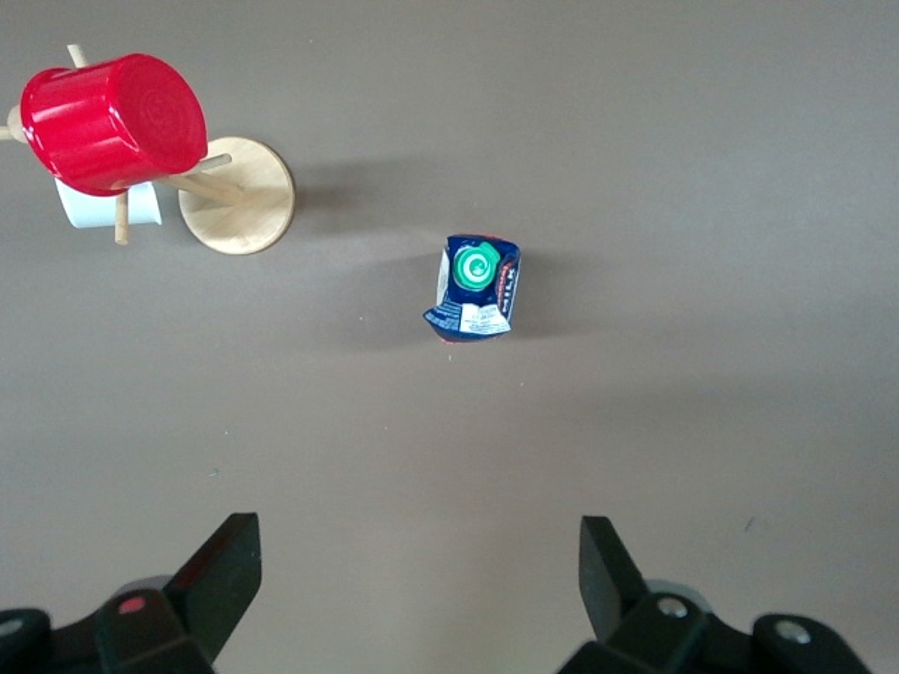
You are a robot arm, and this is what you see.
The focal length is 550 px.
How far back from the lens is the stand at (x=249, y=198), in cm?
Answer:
Somewhere near 58.6 cm.
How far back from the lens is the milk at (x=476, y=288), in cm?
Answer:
Somewhere near 40.5 cm.
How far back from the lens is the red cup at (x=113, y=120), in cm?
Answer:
Somewhere near 28.5 cm.
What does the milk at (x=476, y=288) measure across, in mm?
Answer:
Somewhere near 62 mm.
